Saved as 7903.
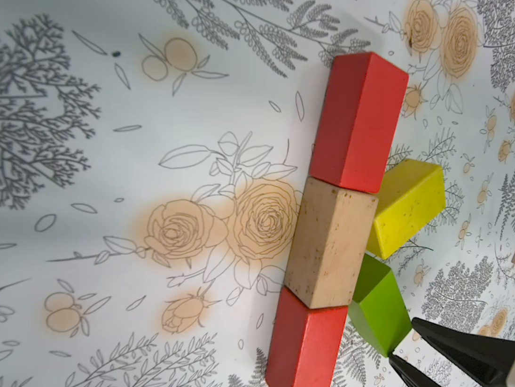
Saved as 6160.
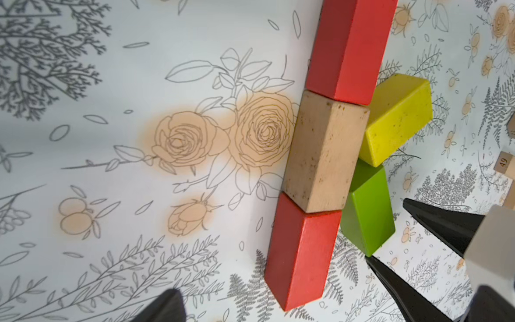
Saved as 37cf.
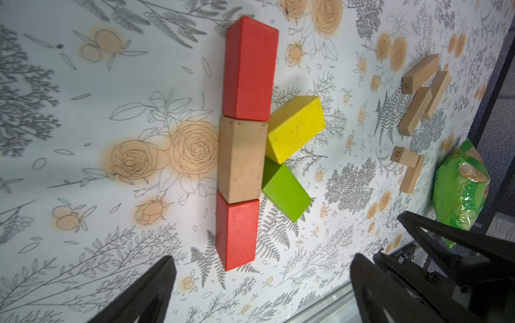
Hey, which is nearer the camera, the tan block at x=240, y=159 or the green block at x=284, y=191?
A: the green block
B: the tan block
B: the tan block
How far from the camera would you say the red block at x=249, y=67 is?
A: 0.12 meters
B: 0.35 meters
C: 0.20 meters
A: 0.12 meters
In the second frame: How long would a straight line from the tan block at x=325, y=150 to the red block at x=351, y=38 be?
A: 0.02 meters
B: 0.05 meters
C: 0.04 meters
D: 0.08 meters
B: 0.05 meters
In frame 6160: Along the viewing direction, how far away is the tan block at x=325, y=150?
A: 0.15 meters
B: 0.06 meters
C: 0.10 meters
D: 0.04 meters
A: 0.15 meters
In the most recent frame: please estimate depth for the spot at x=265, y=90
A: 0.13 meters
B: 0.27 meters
A: 0.13 meters
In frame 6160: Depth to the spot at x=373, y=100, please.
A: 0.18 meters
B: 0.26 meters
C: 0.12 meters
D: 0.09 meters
A: 0.18 meters
